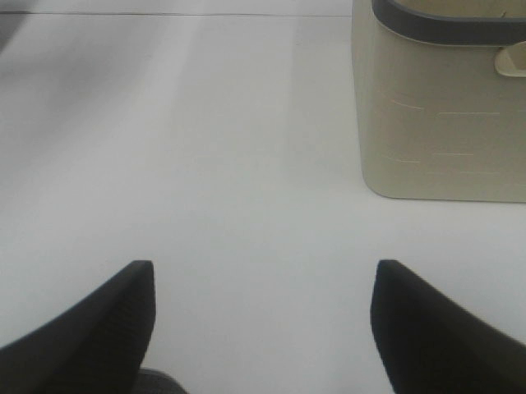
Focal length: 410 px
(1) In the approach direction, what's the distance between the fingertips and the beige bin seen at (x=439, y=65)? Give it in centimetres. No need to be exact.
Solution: About 20 cm.
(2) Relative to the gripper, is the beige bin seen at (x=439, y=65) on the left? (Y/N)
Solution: N.
